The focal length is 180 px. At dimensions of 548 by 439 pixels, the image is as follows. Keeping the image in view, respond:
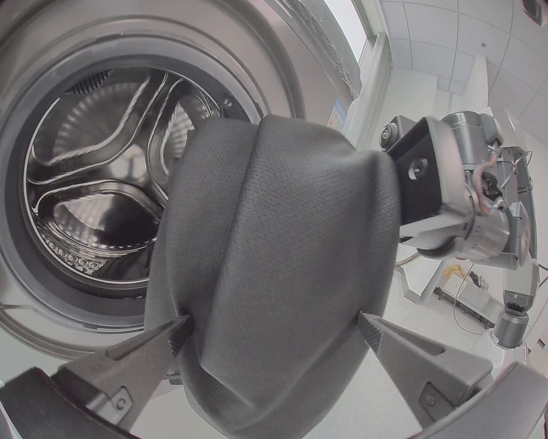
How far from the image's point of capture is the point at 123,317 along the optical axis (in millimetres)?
155

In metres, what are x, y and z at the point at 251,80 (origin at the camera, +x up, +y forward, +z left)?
(0.157, 0.166, 0.024)

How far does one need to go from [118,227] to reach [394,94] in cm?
318.0

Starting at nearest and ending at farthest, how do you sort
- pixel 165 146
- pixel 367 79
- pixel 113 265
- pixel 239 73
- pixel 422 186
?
pixel 422 186 → pixel 239 73 → pixel 113 265 → pixel 165 146 → pixel 367 79

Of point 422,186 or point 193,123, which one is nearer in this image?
point 422,186

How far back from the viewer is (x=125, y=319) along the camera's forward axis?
0.156 meters

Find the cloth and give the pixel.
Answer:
[272, 260]

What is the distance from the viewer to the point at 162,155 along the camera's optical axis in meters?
0.355

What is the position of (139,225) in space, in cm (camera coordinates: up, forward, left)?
(-1.3, 39.5, 35.7)

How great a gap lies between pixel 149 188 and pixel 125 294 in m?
0.263

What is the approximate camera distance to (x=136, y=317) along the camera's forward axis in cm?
17.0

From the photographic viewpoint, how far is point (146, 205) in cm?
37.9

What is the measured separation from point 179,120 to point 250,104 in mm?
306

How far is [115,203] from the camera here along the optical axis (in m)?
0.322

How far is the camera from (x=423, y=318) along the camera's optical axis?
1.007 m

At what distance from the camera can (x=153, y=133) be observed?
31.7 centimetres

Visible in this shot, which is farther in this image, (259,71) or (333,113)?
(333,113)

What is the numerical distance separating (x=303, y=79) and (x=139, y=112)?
333 mm
